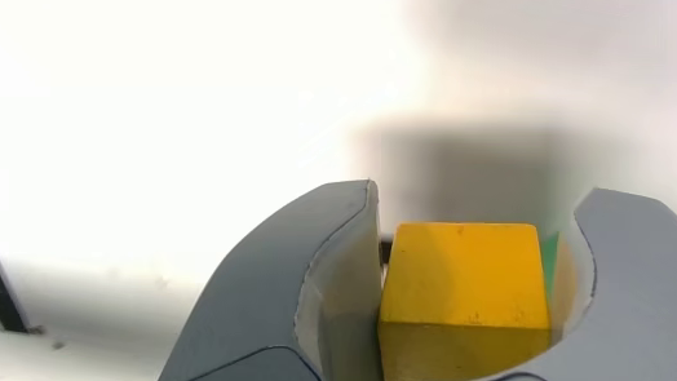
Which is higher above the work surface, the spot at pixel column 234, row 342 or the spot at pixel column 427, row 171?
the spot at pixel column 234, row 342
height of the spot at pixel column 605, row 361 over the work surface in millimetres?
approximately 144 millimeters
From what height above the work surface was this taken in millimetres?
approximately 189 millimeters
